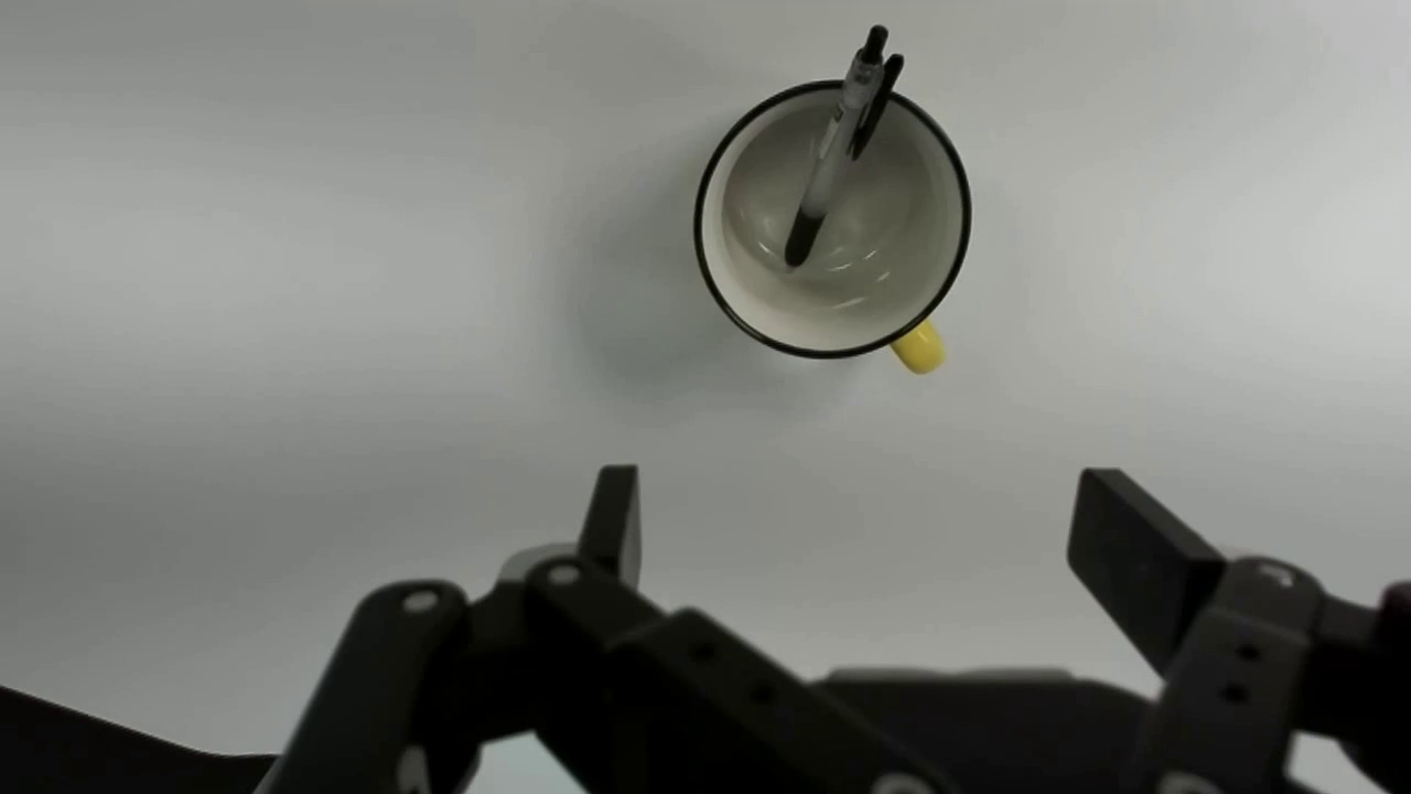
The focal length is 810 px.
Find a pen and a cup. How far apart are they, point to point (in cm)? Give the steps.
Pen: at (860, 84), depth ≈ 24.8 cm
Cup: at (835, 307), depth ≈ 33.3 cm
Difference in the image plane ≈ 5.9 cm
Depth difference = 33.3 − 24.8 = 8.5 cm
Straight-line distance = √(difference in the image plane² + depth difference²) = √(5.9² + 8.5²) = 10.3 cm
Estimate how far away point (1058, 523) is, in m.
0.420
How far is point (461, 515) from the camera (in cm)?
44.5
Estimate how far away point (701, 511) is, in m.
0.433
